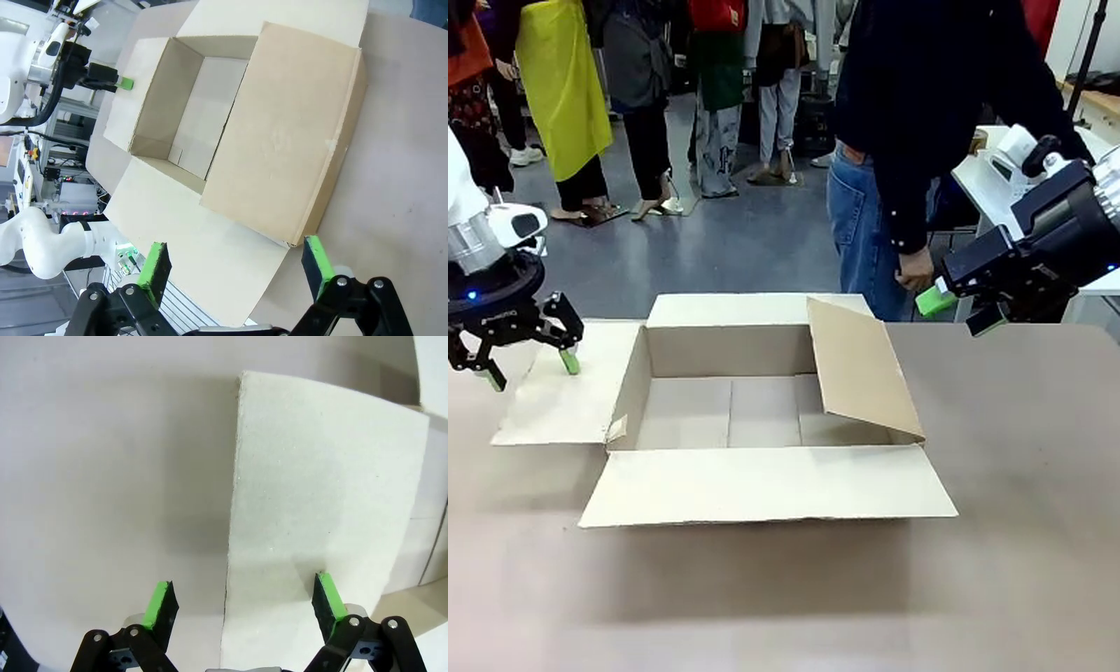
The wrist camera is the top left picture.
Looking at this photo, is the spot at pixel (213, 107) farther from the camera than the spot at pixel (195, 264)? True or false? True.
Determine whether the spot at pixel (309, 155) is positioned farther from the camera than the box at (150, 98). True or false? False.
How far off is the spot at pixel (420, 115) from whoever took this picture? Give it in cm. 28
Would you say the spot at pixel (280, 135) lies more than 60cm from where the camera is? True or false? False.
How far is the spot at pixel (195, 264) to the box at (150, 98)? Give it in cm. 32
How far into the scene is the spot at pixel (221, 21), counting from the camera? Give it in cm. 38
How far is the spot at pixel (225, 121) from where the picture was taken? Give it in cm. 47
